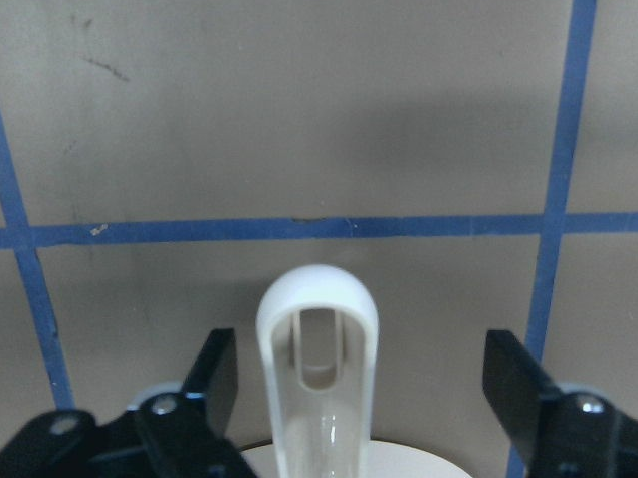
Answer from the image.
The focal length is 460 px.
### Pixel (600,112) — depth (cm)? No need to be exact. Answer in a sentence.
The range from the camera to pixel (600,112) is 19 centimeters.

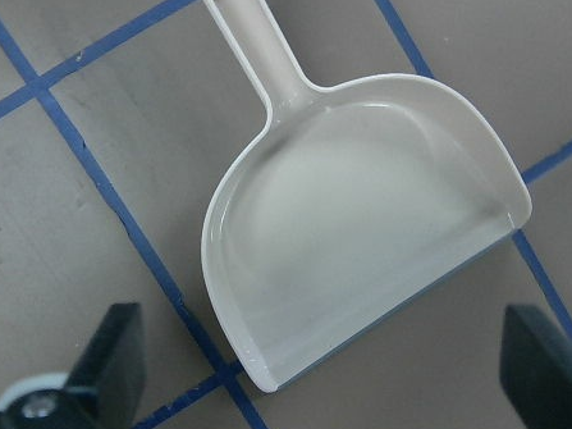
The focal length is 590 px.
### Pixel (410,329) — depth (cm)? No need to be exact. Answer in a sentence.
The range from the camera to pixel (410,329) is 44 centimeters.

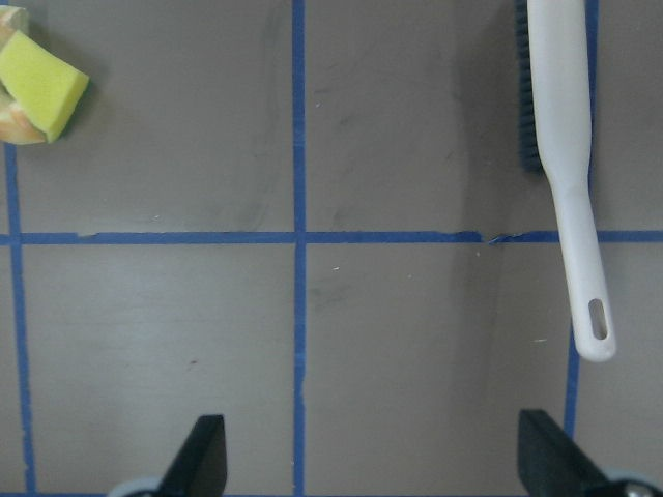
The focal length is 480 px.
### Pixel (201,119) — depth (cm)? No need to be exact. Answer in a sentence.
The range from the camera to pixel (201,119) is 39 centimeters.

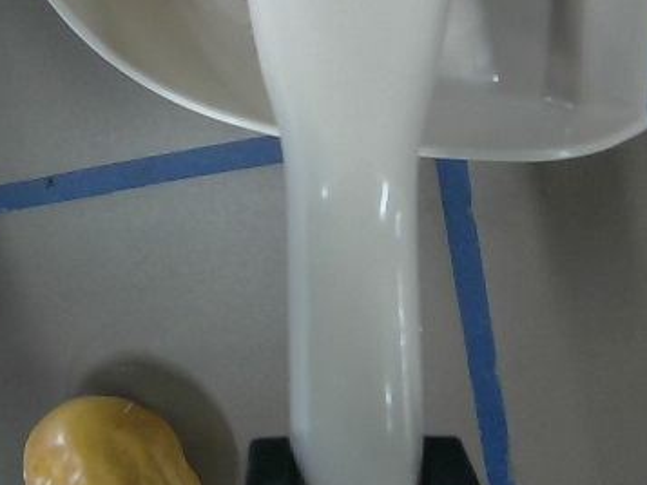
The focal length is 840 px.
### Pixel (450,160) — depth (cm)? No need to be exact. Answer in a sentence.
The range from the camera to pixel (450,160) is 27 centimeters.

